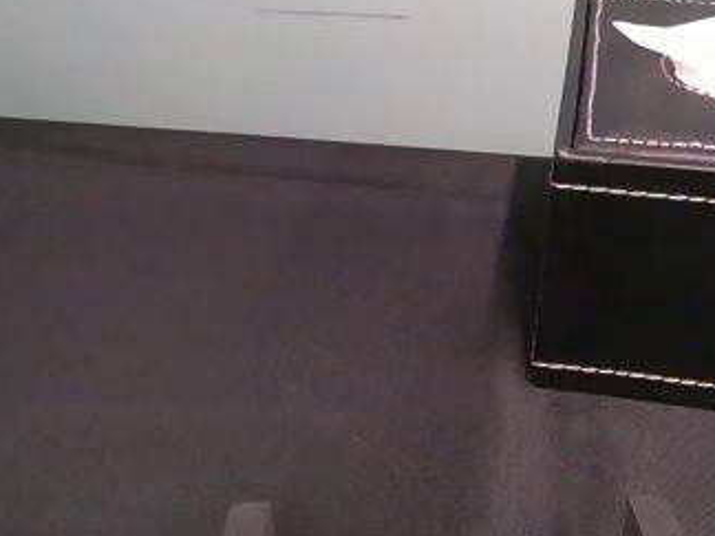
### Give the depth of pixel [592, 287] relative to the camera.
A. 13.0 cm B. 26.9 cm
B

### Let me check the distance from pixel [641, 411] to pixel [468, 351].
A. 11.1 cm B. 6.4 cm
B

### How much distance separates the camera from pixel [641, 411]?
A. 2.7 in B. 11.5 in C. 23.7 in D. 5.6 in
B

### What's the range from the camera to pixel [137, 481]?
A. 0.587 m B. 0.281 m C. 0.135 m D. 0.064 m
B

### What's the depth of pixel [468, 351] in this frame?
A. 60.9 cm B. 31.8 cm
B

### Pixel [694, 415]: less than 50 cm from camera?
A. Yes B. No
A

